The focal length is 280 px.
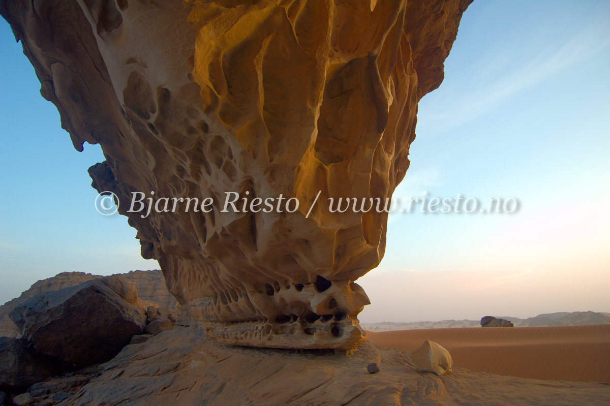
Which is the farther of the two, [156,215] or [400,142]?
[156,215]

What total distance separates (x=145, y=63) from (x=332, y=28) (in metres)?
1.92

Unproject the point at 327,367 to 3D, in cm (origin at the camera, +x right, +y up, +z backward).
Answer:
(29, -209, -361)

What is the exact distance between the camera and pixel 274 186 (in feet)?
10.1

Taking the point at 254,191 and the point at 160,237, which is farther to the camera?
the point at 160,237

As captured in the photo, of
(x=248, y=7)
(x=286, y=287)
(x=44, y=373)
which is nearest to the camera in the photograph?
(x=248, y=7)

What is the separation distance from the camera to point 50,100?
5.22 m

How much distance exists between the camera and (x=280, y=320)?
441 centimetres

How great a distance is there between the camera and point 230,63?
268 cm

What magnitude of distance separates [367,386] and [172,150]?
3.54 m

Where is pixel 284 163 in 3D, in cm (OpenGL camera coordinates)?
(-21, 41, -300)

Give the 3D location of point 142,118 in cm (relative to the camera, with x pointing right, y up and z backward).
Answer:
(-192, 99, -335)

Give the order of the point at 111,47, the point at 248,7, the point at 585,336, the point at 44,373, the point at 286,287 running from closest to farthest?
the point at 248,7
the point at 111,47
the point at 286,287
the point at 44,373
the point at 585,336

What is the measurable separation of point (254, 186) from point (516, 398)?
3.34 meters

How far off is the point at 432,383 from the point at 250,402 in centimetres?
211

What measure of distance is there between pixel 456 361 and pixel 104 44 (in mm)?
9174

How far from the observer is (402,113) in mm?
4660

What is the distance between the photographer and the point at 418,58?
4.96 metres

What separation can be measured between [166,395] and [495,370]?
270 inches

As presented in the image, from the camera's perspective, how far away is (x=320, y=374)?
134 inches

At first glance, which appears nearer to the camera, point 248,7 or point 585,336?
point 248,7

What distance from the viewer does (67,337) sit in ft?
19.7

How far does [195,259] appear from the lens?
598 cm
